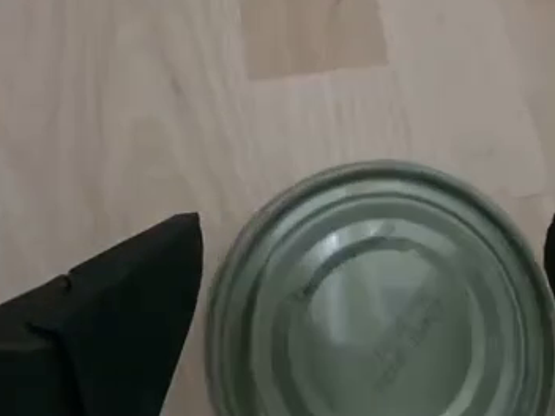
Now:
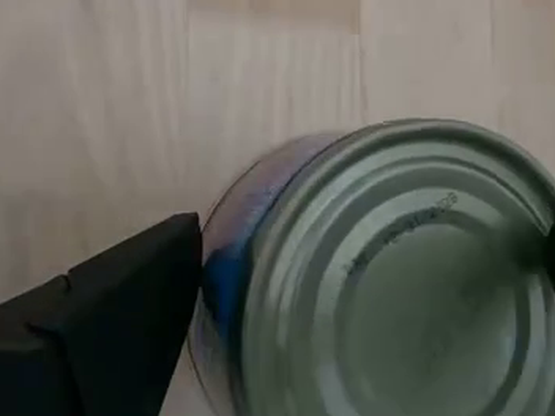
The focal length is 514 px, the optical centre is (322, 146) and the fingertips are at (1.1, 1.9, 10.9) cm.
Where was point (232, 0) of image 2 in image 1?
[281, 64]
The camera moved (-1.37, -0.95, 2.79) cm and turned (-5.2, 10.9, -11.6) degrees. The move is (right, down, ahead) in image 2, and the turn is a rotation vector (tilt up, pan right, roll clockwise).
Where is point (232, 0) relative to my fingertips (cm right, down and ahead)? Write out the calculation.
Same point in image 1: (281, 64)
Lens distortion: small
With the camera's turn undone = (281, 64) rotated by (5.2, -10.9, 11.6) degrees = (202, -5)
Parallax in x = 202 - 232 = -30 px
Pixels from centre = 202 - 322 = -120 px
Depth = (focal length * move right - pixels from centre * move ahead) / parallax = (514 * (-1.37) - (-120) * 2.79) / (-30) = (-704.18 - (-334.8)) / (-30) = -369.38 / (-30) = 12.3 cm
Right of the camera = (x - centre x) * depth / focal length = (232 - 322) * 12.3 / 514 = -2.2 cm
Down from the camera = (y - centre y) * depth / focal length = (0 - 146) * 12.3 / 514 = -3.5 cm
From the fingertips = (right, down, depth) - fingertips = (-2.2, -3.5, 12.3) - (1.1, 1.9, 10.9) = (-3.3, -5.4, 1.4) cm
Between the fingers? no
